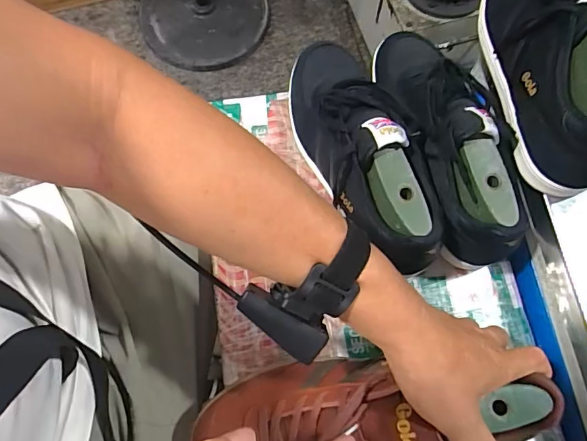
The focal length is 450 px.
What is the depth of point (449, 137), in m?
0.408
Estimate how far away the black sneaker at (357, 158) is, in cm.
45.3
